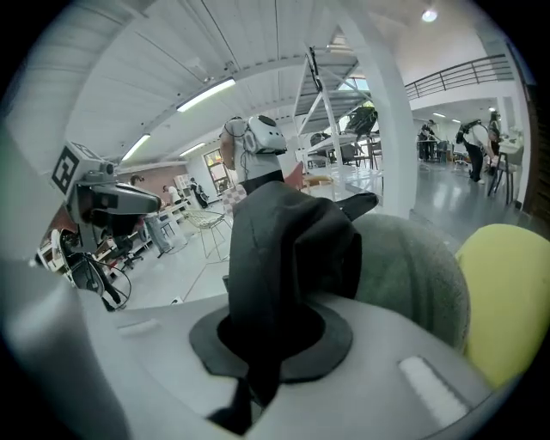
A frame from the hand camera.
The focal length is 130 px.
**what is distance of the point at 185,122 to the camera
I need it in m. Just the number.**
2.51

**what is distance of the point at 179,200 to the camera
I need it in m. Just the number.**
3.91

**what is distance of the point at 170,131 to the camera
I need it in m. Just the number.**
2.57

